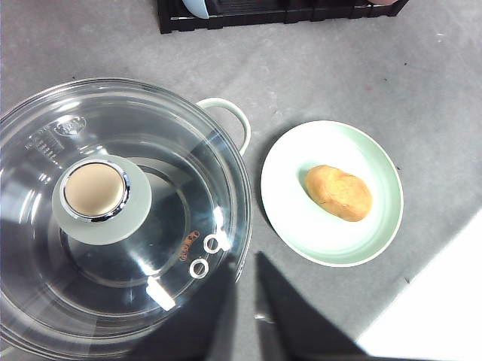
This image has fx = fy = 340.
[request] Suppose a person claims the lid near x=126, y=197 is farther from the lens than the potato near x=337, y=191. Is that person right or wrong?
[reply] wrong
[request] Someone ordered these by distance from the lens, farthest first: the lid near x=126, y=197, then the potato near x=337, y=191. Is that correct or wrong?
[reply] wrong
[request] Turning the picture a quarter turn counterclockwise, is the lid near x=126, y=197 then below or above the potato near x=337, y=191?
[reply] below
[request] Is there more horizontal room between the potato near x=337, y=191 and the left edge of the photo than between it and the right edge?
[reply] yes
